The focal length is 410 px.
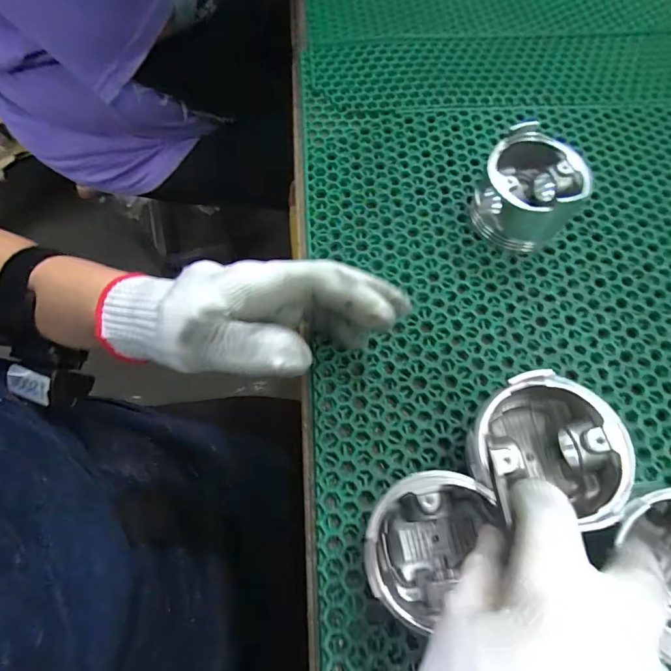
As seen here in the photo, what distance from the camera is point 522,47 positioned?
1.364 ft

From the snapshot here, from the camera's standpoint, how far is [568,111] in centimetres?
38.0

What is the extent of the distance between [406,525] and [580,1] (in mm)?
592

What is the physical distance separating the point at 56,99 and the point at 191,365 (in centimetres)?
47.5

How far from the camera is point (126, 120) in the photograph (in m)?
0.539

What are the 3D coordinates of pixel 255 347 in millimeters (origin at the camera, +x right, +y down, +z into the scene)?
(-39, 6, 200)

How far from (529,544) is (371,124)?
0.348m

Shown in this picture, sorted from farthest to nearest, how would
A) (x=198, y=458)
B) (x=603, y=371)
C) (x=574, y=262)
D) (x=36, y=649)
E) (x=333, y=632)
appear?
(x=198, y=458) → (x=574, y=262) → (x=603, y=371) → (x=333, y=632) → (x=36, y=649)

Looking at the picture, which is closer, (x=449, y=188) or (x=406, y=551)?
(x=406, y=551)

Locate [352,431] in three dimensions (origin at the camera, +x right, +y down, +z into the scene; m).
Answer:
(0.011, 0.062, 0.267)

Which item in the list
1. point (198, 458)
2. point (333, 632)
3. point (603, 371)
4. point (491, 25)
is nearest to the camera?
point (333, 632)

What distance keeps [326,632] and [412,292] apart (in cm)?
22.0

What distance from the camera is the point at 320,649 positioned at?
0.722 ft

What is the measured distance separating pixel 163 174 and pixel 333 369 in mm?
540

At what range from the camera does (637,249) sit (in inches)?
12.63

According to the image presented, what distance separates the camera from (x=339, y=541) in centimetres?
24.1

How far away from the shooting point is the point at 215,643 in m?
0.317

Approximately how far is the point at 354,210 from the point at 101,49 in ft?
1.024

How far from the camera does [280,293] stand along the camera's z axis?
8.39 inches

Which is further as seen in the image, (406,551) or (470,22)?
(470,22)

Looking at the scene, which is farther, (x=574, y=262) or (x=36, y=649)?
(x=574, y=262)

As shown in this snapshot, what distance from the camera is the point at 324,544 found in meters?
0.240

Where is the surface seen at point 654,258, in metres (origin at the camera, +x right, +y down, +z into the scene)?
(0.245, -0.059, 0.317)
